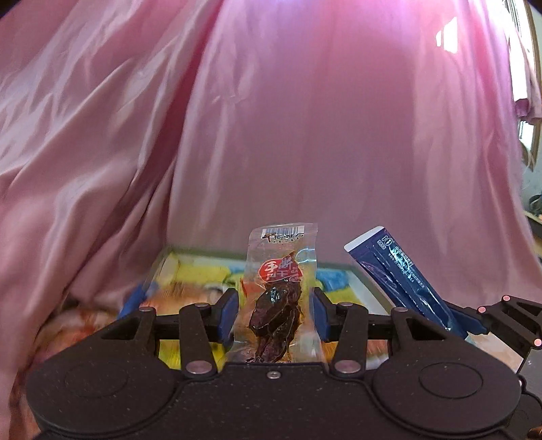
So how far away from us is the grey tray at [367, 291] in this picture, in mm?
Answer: Approx. 411 millimeters
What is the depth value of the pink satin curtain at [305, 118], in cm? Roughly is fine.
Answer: Approx. 36 centimeters
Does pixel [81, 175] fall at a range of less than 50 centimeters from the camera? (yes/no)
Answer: Yes
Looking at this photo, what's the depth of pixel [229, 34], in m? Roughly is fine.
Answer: Approx. 0.27 meters
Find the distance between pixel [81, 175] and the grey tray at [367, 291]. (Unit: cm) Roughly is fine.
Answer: Approx. 48 centimeters
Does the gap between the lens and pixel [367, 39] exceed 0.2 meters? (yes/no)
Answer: Yes
